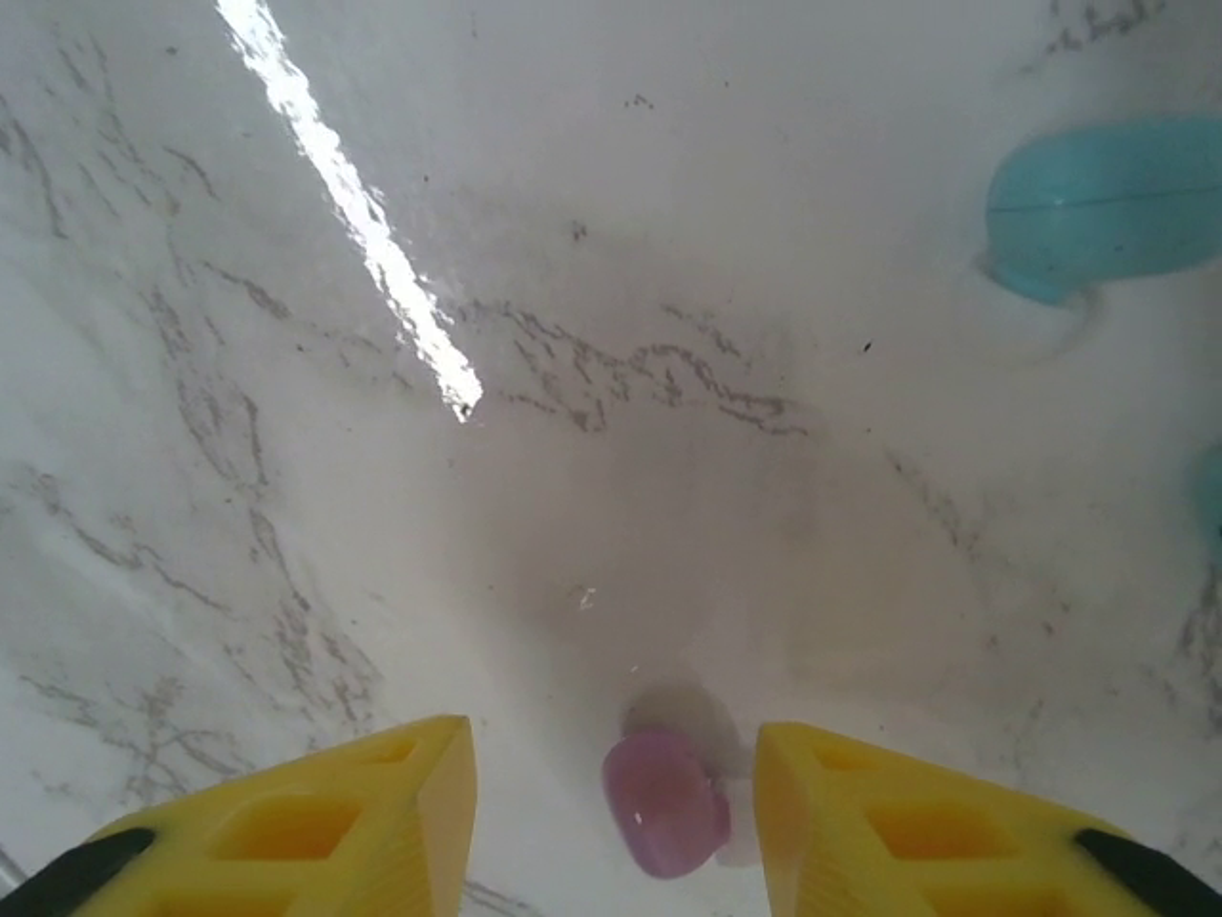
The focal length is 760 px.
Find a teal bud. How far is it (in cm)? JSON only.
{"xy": [1110, 201], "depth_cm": 6.4}
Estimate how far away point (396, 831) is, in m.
0.065
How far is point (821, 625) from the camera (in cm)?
10.0
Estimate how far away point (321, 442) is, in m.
0.100
